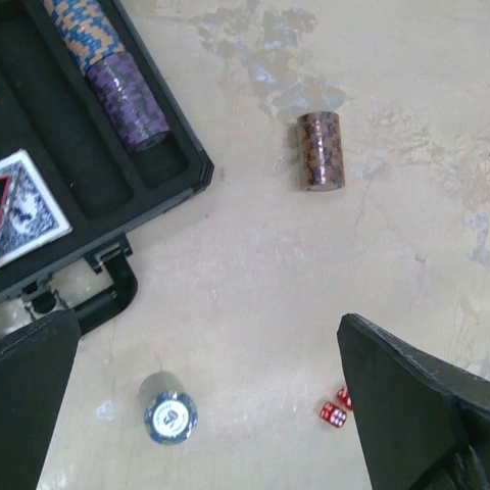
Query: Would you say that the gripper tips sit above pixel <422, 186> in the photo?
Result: no
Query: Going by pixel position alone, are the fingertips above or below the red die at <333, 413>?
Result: above
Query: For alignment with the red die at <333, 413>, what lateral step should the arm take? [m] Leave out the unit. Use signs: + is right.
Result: +0.105
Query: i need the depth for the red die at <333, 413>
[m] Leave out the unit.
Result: 0.411
